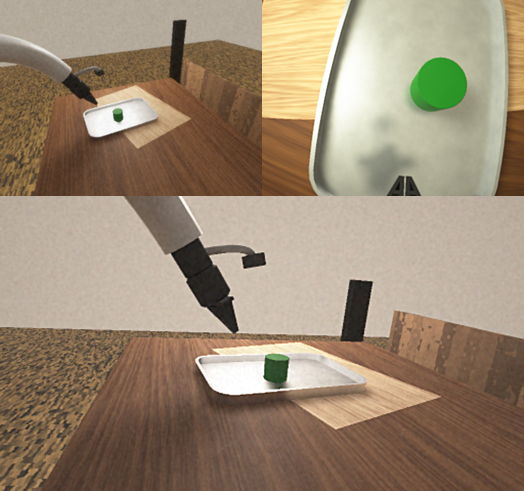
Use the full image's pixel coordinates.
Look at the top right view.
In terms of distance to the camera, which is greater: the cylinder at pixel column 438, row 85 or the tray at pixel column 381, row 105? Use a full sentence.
Given the cylinder at pixel column 438, row 85 and the tray at pixel column 381, row 105, the farther one from the lens is the tray.
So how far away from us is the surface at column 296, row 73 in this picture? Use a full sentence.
The camera sees the surface at column 296, row 73 at a depth of 20.7 cm.
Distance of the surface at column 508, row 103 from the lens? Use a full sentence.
The estimated depth of the surface at column 508, row 103 from the camera is 21.5 cm.
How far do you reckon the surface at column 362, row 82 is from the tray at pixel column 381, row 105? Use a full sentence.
The estimated distance from the tray at pixel column 381, row 105 to the surface at column 362, row 82 is 3.2 cm.
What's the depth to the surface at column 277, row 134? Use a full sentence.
As far as I can tell, the surface at column 277, row 134 is 19.7 cm from the camera.
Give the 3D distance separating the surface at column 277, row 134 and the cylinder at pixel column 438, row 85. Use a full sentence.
A string stretched from the surface at column 277, row 134 to the cylinder at pixel column 438, row 85 would measure 18.8 cm.
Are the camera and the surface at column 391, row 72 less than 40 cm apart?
Yes.
